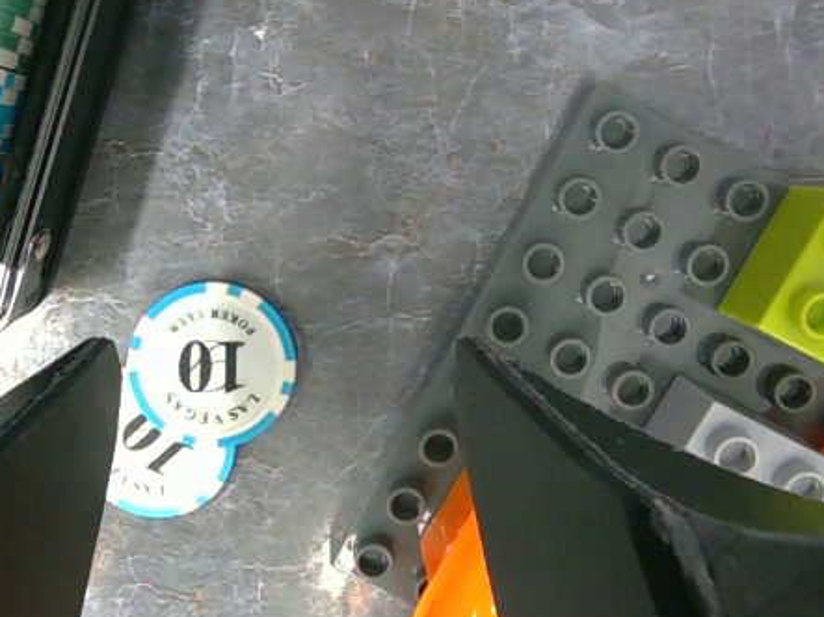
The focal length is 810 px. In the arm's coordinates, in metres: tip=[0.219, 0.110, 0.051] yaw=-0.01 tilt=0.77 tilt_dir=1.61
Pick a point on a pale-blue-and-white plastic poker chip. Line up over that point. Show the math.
Pale-blue-and-white plastic poker chip: pixel (212, 350)
Spot straight below the gripper: (298, 310)
Error right in the image ≈ -0.020 m
Error up in the image ≈ -0.009 m
Image right, in the arm's axes = (cos(yaw), sin(yaw)) = (cos(-0.01), sin(-0.01)) = (1.000, -0.010)
Image up, in the arm's axes = (-sin(yaw), cos(yaw)) = (0.010, 1.000)
Move = error right * image right + error up * image up = -0.020 * (1.000, -0.010) + (-0.009) * (0.010, 1.000) = (-0.020, -0.009) m
Goal = tip + move = (0.219, 0.110) + (-0.020, -0.009) = (0.199, 0.101) m
Distance to move = sqrt((-0.020)^2 + (-0.009)^2) = 0.022 m
Already lined up (within 0.02 m)? 0.022 >= 0.02, so no
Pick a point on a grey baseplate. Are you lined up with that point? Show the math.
Grey baseplate: pixel (644, 210)
Spot straight below the gripper: (298, 310)
Error right in the image ≈ 0.076 m
Error up in the image ≈ 0.025 m
Image right, in the arm's axes = (cos(yaw), sin(yaw)) = (cos(-0.01), sin(-0.01)) = (1.000, -0.010)
Image up, in the arm's axes = (-sin(yaw), cos(yaw)) = (0.010, 1.000)
Move = error right * image right + error up * image up = 0.076 * (1.000, -0.010) + 0.025 * (0.010, 1.000) = (0.076, 0.024) m
Goal = tip + move = (0.219, 0.110) + (0.076, 0.024) = (0.295, 0.134) m
Distance to move = sqrt(0.076^2 + 0.024^2) = 0.080 m
Lined up (within 0.02 m)? 0.080 >= 0.02, so no
